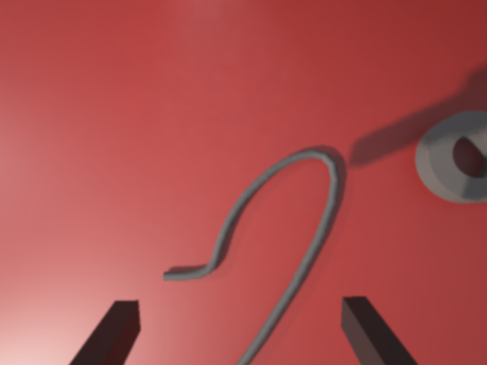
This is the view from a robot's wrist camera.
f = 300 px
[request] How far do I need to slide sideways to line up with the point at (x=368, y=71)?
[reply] 10.2 cm to the right
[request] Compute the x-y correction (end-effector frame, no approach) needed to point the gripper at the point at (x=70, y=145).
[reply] 14.3 cm to the left / 6.8 cm up
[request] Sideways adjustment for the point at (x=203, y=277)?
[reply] 2.8 cm to the left
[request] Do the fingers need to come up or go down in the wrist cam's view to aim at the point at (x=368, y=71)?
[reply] Up
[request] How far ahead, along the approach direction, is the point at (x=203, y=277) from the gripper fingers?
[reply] 9.0 cm
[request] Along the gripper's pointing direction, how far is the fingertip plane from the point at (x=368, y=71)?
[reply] 12.4 cm
